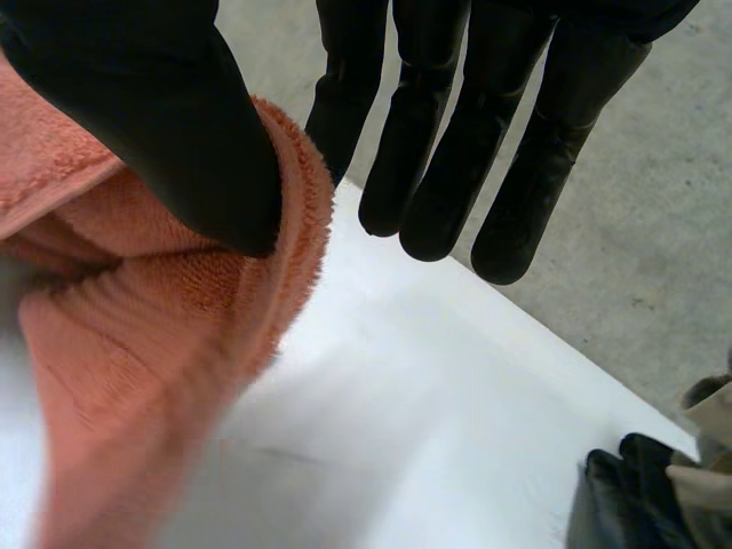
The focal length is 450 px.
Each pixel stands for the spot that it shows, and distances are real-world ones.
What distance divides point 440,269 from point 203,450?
0.462 metres

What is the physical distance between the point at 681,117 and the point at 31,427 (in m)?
0.696

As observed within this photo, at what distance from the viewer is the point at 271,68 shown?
815 millimetres

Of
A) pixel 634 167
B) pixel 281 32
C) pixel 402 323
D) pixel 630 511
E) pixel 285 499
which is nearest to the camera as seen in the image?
pixel 285 499

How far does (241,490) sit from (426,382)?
7.81 inches

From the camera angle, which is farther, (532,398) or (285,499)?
(532,398)

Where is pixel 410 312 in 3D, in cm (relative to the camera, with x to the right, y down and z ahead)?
(5.1, 4.5, 48.2)

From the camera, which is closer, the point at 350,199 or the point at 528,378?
the point at 528,378

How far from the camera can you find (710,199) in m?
0.551

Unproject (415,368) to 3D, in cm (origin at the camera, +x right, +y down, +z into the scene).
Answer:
(4.8, 8.7, 40.2)

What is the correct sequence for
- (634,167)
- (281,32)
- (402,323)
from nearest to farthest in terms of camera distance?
(402,323) → (634,167) → (281,32)

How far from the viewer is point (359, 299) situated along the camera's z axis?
0.453 metres

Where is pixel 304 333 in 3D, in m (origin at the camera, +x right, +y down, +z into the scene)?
(-0.046, 0.051, 0.366)

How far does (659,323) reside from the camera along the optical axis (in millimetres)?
603

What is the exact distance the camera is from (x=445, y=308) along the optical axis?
1.765ft

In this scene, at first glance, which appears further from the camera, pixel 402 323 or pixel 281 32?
pixel 281 32

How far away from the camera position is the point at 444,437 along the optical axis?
13.57 inches

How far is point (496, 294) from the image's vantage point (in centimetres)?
68.3

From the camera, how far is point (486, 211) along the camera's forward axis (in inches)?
25.52

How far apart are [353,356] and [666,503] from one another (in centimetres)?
23.7

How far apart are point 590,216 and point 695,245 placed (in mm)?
128

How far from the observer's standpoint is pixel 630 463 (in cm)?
35.1

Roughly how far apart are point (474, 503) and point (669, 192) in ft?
1.595
